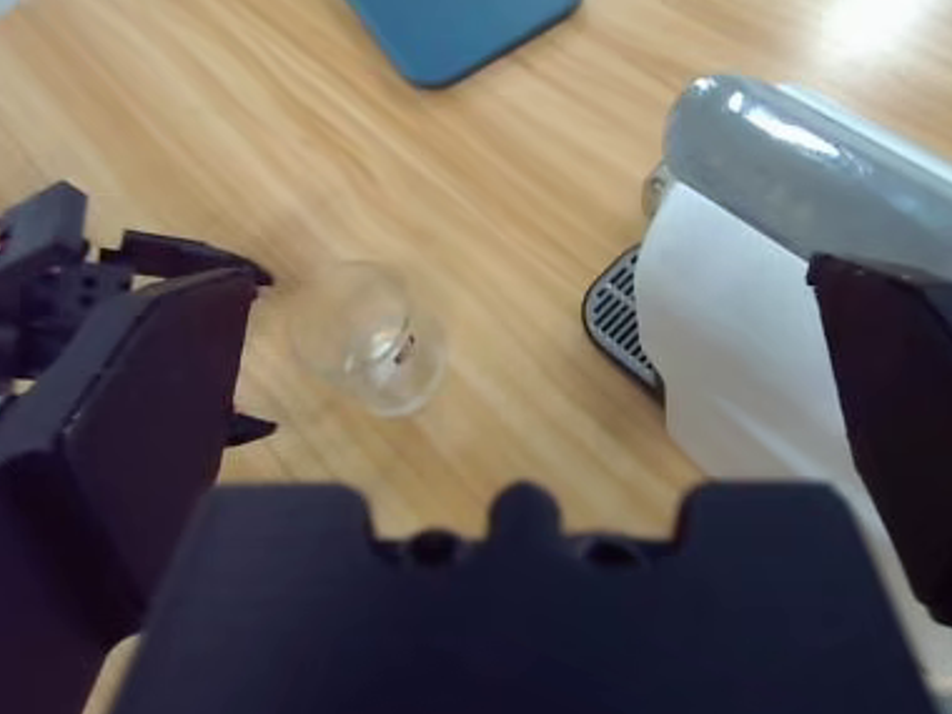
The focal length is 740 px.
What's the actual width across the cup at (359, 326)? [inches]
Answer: 3.1 in.
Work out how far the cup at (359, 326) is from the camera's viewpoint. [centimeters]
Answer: 50.4 cm.
